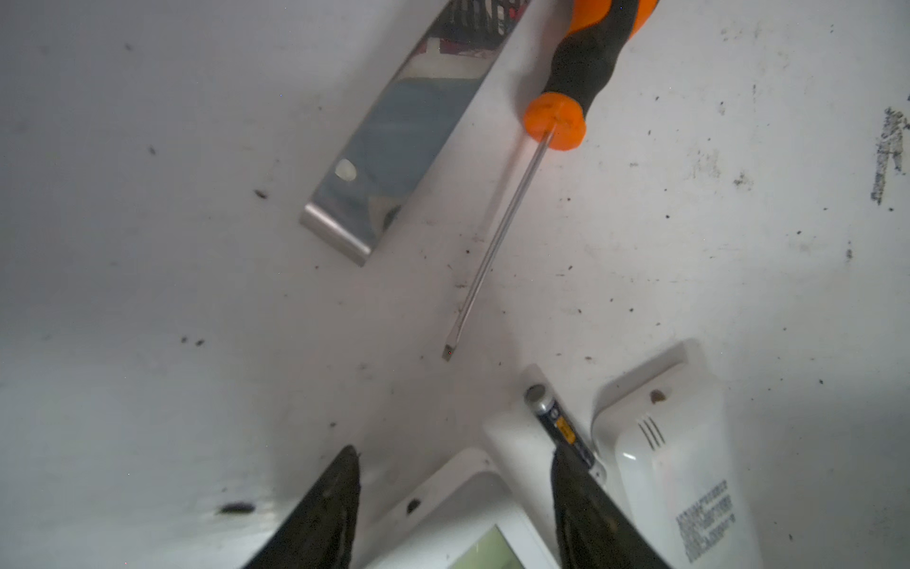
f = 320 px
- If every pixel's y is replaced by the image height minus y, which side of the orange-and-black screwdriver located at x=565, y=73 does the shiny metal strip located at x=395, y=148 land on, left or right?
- left
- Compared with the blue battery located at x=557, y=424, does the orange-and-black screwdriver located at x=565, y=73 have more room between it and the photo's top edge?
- no
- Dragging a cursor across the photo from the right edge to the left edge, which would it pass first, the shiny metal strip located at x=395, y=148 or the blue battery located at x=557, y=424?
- the blue battery
